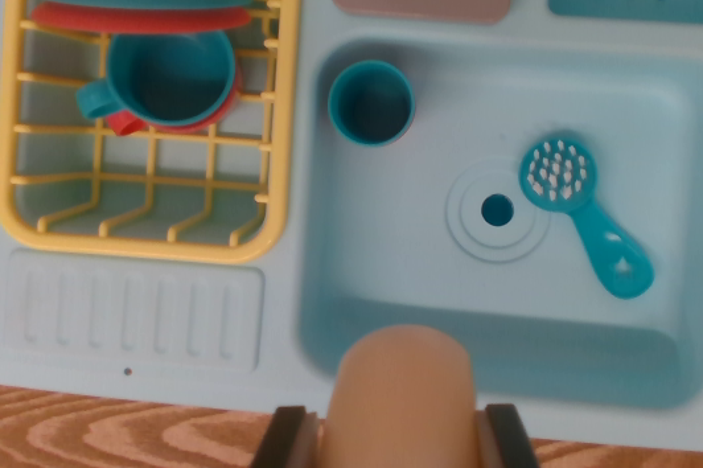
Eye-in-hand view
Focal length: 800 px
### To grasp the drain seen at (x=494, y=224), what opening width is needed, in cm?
4.5 centimeters

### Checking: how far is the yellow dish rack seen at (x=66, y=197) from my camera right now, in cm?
43.3 centimeters

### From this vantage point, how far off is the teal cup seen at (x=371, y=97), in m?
0.440 meters

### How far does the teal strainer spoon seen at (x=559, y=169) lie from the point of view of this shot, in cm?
42.9 centimeters

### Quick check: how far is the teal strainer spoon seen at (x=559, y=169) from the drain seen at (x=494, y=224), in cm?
5.0 centimeters

